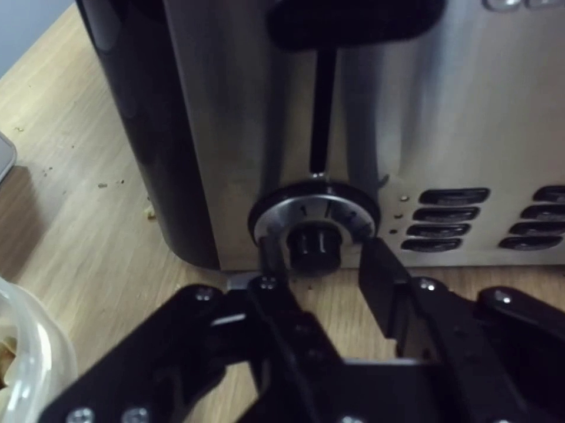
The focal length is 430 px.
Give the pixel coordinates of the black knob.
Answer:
(315, 249)

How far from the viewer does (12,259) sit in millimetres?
216

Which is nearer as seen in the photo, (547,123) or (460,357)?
(460,357)

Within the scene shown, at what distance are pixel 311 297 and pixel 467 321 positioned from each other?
0.104 metres

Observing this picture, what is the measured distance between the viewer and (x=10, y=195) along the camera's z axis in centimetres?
24.4

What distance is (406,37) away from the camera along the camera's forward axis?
4.30 inches

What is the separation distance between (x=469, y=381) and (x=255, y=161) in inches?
3.43

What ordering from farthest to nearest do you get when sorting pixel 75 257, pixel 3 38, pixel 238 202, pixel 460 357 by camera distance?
pixel 3 38
pixel 75 257
pixel 238 202
pixel 460 357

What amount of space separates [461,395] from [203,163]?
0.099m

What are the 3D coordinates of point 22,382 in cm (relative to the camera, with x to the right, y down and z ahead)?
(-7.1, 4.7, 11.2)

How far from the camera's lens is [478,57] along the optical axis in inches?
4.54

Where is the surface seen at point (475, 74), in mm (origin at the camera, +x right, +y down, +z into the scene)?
(51, -36, 119)

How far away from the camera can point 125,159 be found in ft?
0.862

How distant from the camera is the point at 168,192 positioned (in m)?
0.160

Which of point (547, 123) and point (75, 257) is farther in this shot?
point (75, 257)

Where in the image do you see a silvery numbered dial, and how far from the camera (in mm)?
(279, 217), 155 mm

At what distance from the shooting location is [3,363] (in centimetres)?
16.2

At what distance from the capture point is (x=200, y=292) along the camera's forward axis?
0.382 feet

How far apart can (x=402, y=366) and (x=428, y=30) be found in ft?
0.261
